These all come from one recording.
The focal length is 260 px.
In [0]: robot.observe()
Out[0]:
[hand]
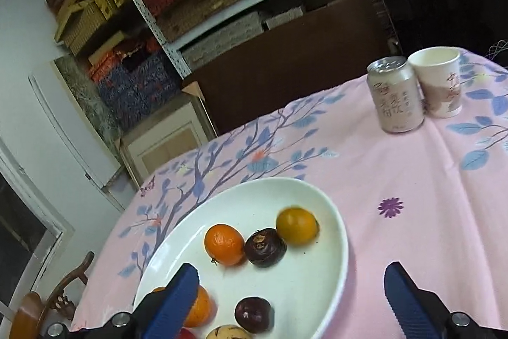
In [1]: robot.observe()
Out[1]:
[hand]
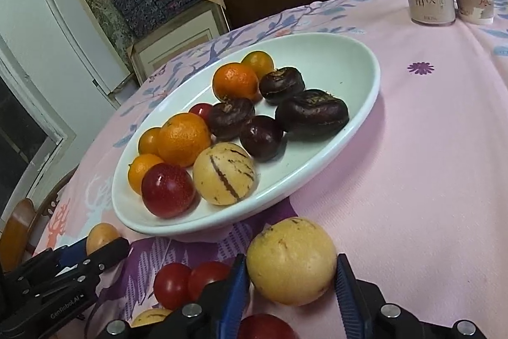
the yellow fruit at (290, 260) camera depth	10.5 cm
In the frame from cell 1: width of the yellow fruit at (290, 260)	3.9 cm
